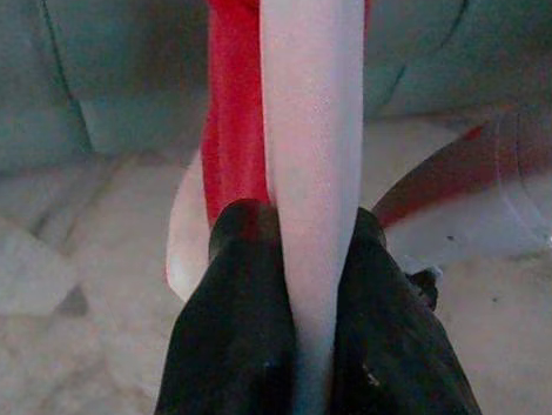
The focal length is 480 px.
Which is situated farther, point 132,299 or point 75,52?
point 132,299

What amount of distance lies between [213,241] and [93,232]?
0.695m

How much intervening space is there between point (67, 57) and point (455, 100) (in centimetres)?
65.4

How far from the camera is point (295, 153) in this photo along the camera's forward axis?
0.202ft

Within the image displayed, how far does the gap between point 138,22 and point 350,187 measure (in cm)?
45.7

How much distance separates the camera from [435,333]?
0.201ft

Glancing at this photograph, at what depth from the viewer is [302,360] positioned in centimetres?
6.3

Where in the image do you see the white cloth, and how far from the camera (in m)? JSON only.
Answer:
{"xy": [307, 127], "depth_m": 0.061}

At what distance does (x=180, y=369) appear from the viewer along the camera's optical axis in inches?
2.20

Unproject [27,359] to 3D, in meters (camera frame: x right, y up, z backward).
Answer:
(-0.334, -0.203, -0.622)

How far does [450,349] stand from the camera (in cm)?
6.2

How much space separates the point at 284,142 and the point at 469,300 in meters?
0.828

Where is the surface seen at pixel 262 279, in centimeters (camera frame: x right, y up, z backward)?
(-0.2, -0.9, -6.2)

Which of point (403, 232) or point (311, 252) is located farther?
point (403, 232)

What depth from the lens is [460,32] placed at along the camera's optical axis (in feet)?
1.995

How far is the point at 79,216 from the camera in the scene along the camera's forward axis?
0.720 meters

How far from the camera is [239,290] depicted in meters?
0.060

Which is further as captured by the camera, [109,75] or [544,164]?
[109,75]
